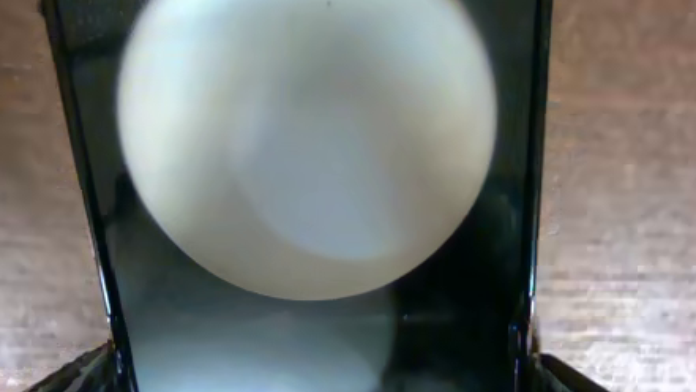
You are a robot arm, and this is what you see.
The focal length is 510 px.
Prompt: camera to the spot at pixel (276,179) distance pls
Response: Depth: 82 millimetres.

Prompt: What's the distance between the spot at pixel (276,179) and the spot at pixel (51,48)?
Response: ~41 millimetres

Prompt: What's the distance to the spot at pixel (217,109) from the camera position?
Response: The spot at pixel (217,109) sits about 79 millimetres away.

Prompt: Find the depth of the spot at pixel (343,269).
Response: About 87 millimetres.

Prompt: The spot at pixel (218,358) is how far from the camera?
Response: I'd estimate 92 millimetres.

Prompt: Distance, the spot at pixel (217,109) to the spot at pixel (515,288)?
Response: It's about 59 millimetres.

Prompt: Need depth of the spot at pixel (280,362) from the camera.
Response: Somewhere near 92 millimetres.

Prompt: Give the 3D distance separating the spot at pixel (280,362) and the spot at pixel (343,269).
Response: Estimated: 22 millimetres.

